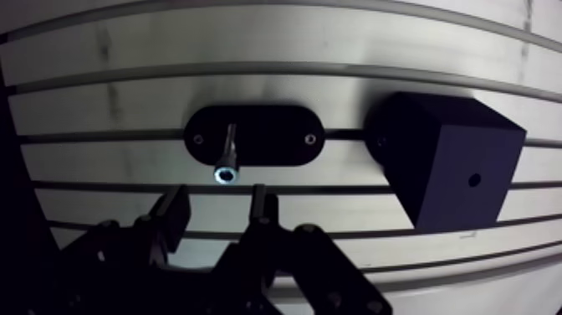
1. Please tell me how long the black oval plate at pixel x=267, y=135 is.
102 mm.
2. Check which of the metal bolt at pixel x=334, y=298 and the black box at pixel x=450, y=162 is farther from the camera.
The black box.
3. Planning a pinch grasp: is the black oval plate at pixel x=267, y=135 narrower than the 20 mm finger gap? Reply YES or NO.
NO.
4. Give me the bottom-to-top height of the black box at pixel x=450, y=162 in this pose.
71 mm.
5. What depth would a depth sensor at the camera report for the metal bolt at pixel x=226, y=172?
197 mm.
